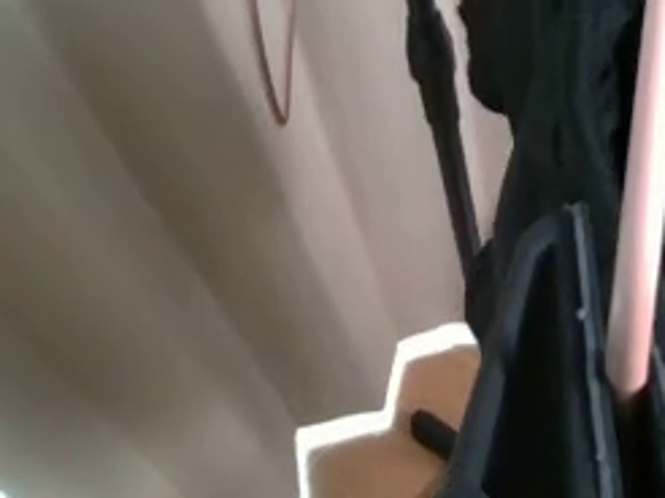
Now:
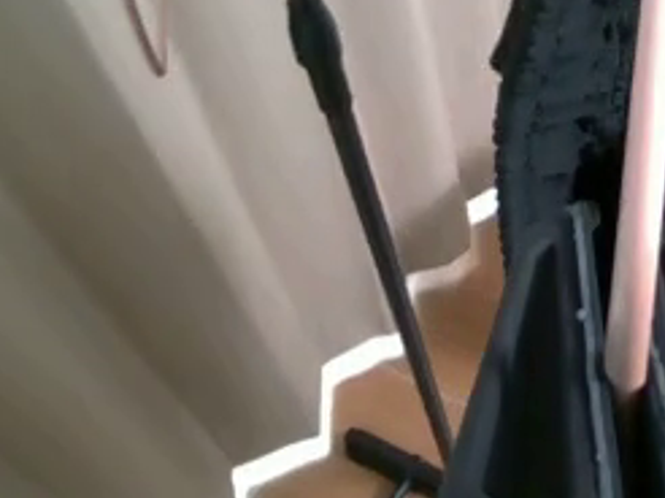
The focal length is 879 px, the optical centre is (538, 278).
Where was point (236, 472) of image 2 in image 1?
[300, 433]
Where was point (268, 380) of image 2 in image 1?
[339, 350]
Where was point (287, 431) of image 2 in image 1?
[353, 401]
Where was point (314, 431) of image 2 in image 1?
[380, 405]
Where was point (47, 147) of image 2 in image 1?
[162, 117]
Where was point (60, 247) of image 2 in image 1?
[163, 211]
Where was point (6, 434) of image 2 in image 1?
[94, 379]
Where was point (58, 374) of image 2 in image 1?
[147, 330]
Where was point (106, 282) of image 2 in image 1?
[202, 248]
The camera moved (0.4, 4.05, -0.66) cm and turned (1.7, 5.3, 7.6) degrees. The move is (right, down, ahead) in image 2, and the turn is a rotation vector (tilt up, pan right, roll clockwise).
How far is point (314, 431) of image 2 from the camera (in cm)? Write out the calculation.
Same point in image 1: (380, 405)
Lens distortion: small
With the camera's turn undone = (380, 405) rotated by (-1.7, -5.3, -7.6) degrees = (314, 460)
Disparity in y = 460 − 431 = 29 px
Pixels from centre = 460 − 278 = 182 px
Depth = (focal length × move down − pixels from centre × move ahead) ÷ disparity = (879 × 4.05 − 182 × (-0.66)) ÷ 29 = (3559.95 − (-120.12)) ÷ 29 = 3680.07 ÷ 29 = 126.9 cm
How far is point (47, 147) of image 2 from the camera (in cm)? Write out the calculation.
Same point in image 1: (162, 117)
Lens distortion: small
With the camera's turn undone = (162, 117) rotated by (-1.7, -5.3, -7.6) degrees = (46, 196)
Disparity in y = 196 − 147 = 49 px
Pixels from centre = 196 − 278 = -82 px
Depth = (focal length × move down − pixels from centre × move ahead) ÷ disparity = (879 × 4.05 − (-82) × (-0.66)) ÷ 49 = (3559.95 − 54.12) ÷ 49 = 3505.83 ÷ 49 = 71.5 cm
